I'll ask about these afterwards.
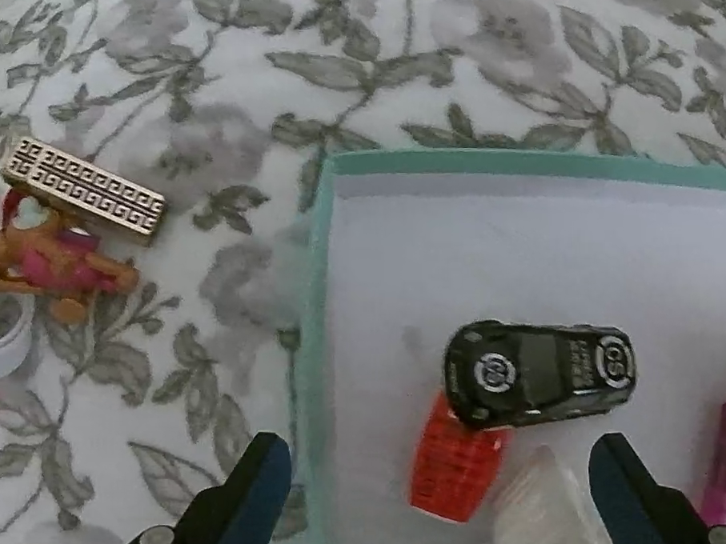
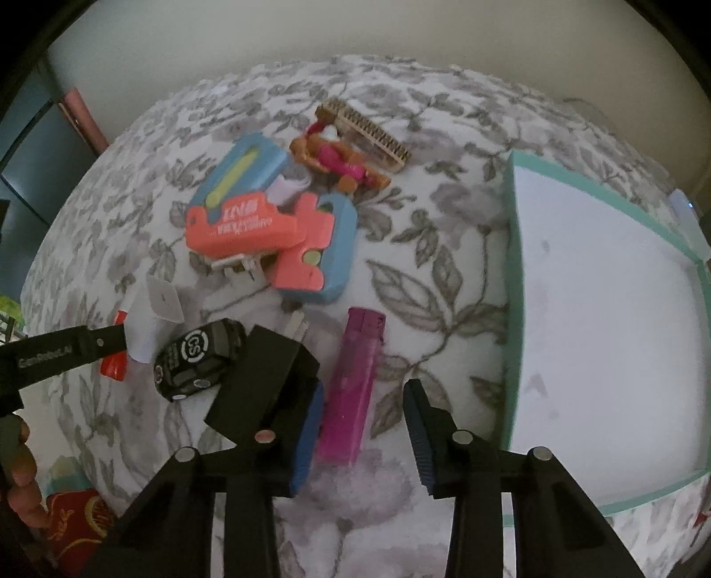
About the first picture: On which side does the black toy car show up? right
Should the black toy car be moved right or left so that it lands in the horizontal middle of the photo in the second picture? right
